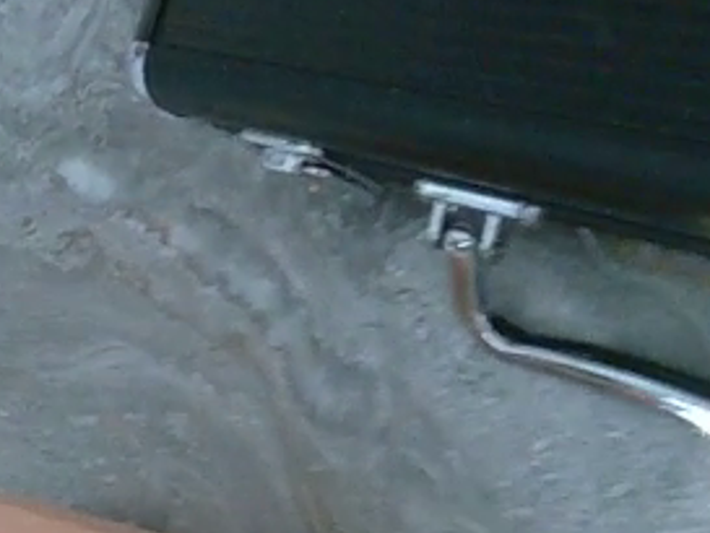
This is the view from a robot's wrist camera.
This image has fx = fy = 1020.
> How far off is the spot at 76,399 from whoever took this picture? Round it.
about 14 inches
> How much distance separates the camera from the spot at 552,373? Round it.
about 10 inches
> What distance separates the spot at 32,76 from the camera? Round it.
about 16 inches
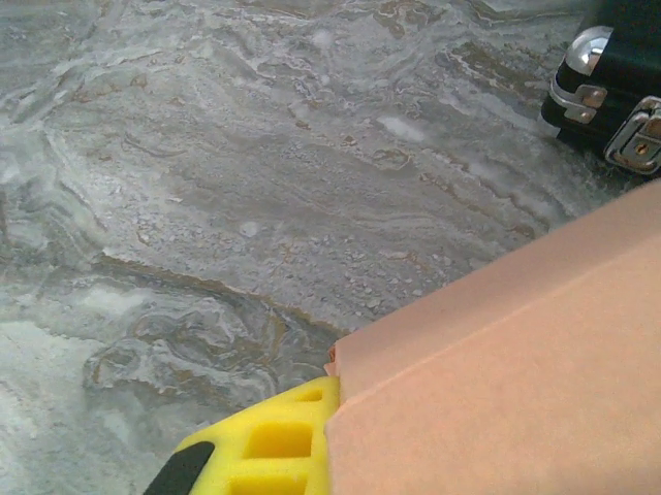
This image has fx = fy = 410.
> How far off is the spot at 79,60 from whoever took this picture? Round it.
about 13 inches
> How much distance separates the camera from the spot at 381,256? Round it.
about 8 inches
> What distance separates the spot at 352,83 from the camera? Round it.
about 11 inches
